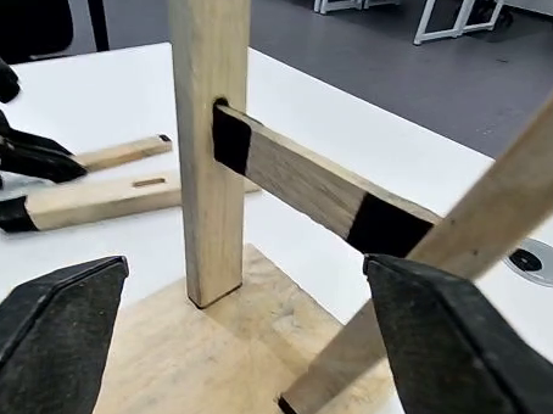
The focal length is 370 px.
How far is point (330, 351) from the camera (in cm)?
15.2
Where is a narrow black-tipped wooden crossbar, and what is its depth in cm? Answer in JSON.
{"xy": [369, 217], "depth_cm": 13.9}
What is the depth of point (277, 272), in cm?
25.7
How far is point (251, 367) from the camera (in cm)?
20.6
